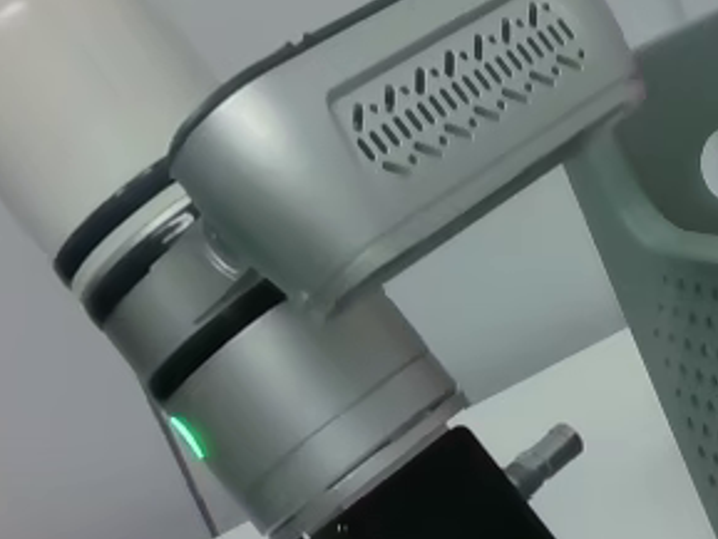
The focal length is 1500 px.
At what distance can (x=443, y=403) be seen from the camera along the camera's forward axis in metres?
0.352

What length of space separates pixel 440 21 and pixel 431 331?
56.2 cm

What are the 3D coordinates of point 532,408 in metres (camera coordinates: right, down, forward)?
(0.091, 0.073, 0.782)

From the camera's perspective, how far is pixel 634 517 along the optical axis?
612mm

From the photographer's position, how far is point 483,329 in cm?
87.5

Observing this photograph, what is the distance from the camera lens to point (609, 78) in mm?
324

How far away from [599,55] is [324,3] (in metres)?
0.516

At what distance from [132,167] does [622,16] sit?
55.2 centimetres

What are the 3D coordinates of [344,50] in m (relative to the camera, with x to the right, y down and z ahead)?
(-0.003, -0.044, 0.308)

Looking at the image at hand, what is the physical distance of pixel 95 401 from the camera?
840 mm

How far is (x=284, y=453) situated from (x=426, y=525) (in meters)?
0.036

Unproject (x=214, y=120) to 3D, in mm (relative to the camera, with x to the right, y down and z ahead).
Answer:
(-29, -30, 305)

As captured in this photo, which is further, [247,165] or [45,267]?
[45,267]

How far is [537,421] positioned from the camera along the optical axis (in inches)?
29.86

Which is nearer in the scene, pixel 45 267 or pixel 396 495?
pixel 396 495

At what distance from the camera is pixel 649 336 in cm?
44.9

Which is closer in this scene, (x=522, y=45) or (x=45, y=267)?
(x=522, y=45)

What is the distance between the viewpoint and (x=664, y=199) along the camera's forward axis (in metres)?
0.494

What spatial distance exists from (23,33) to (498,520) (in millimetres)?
163

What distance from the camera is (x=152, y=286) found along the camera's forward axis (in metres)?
0.350

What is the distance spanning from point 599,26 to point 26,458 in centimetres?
58.3
